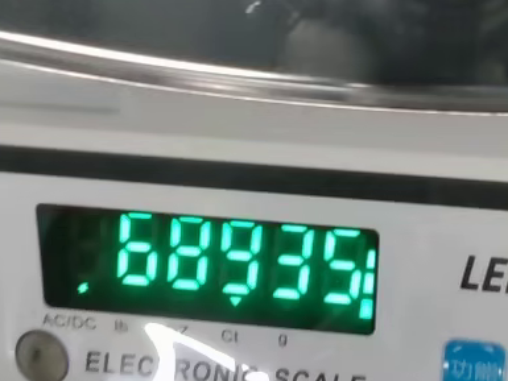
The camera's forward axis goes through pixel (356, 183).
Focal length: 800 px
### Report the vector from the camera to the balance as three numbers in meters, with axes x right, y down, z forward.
(0.012, 0.000, 0.168)

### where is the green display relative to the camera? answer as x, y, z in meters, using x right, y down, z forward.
(-0.051, 0.018, 0.181)

